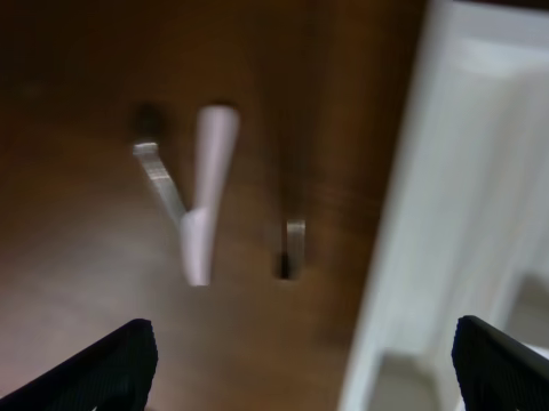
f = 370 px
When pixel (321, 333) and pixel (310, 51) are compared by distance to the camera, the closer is pixel (310, 51).
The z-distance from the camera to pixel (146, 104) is 0.335m.
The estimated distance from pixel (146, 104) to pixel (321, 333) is 0.265m.
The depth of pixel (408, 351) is 0.334m.
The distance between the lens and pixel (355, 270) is 0.327m.
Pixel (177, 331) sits 0.398m from the camera.
